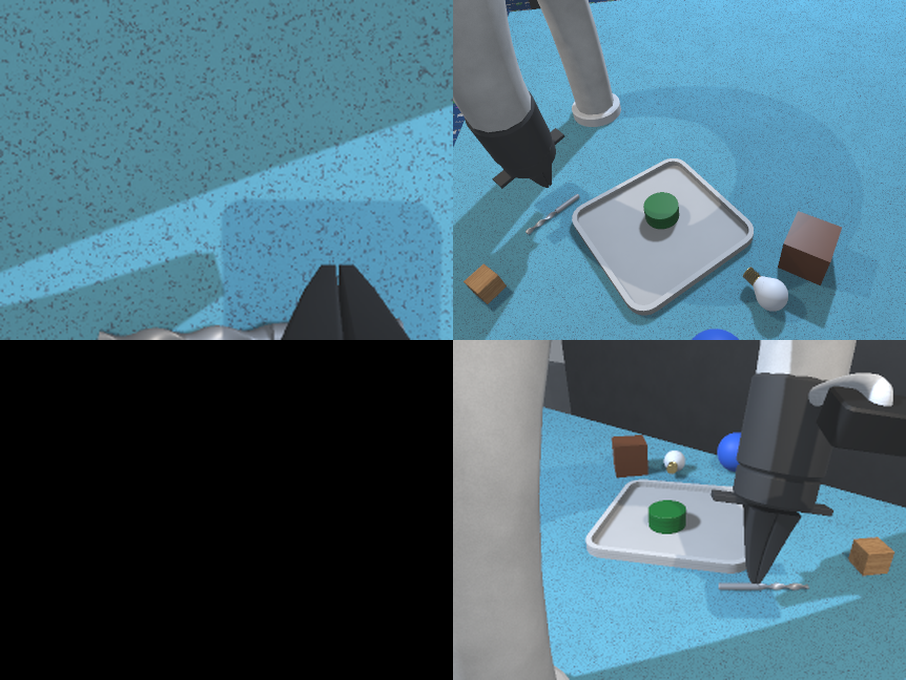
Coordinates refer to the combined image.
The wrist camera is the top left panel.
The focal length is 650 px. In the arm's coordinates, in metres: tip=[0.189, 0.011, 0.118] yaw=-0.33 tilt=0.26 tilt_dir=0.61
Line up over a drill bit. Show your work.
Drill bit: at (194, 339)
Where the gripper would land: (312, 242)
Gap right in the image ≈ -0.036 m
Gap up in the image ≈ -0.026 m
Image right, in the arm's axes = (cos(yaw), sin(yaw)) = (cos(-0.33), sin(-0.33)) = (0.946, -0.324)
Image up, in the arm's axes = (-sin(yaw), cos(yaw)) = (0.324, 0.946)
Move = gap right × image right + gap up × image up = -0.036 × (0.946, -0.324) + (-0.026) × (0.324, 0.946) = (-0.042, -0.013) m
Target = tip + move = (0.189, 0.011) + (-0.042, -0.013) = (0.147, -0.002) m
Length of the move = √((-0.042)² + (-0.013)²) = 0.044 m
Lined up to begin with (within 0.02 m)? 0.044 ≥ 0.02, so no
